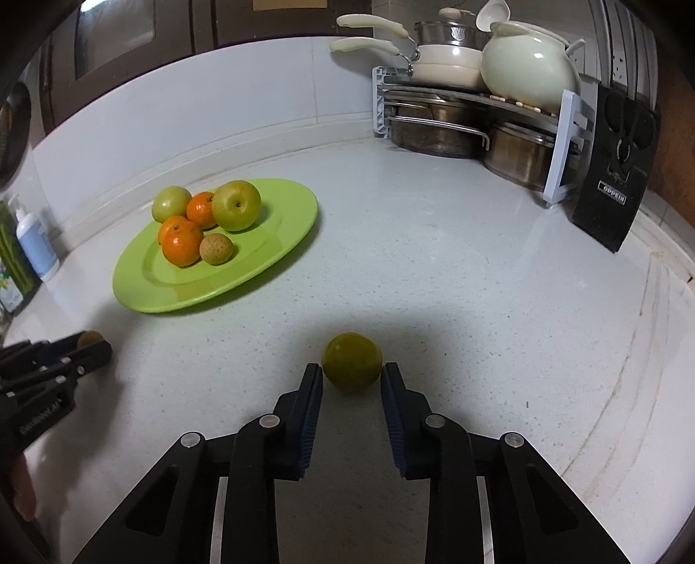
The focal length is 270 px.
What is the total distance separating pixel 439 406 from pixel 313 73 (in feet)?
1.854

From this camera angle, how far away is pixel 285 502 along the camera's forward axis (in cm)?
9.0

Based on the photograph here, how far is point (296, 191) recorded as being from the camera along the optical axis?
0.260 meters

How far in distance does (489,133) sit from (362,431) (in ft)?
1.503

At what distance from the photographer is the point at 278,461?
0.062 meters

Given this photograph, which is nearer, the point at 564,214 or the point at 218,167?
the point at 564,214

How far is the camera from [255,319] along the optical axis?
166 mm

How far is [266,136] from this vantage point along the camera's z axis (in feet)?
1.378

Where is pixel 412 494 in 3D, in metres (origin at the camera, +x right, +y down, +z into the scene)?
(0.027, 0.086, 0.092)

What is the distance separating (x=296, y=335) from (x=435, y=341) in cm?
8.2

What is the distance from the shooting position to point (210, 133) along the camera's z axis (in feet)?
1.200

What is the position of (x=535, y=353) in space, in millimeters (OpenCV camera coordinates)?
(115, 34, 136)

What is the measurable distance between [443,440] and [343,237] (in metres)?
0.191

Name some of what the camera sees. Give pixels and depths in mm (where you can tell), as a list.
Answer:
- cream pot (527,65)
- black knife block (614,173)
- yellow-green round fruit (352,361): 116 mm

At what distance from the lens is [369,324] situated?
16.0 cm

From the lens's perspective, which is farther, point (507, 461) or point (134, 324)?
point (134, 324)

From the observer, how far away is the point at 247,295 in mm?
182

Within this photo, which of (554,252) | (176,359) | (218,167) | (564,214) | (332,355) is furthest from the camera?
(218,167)
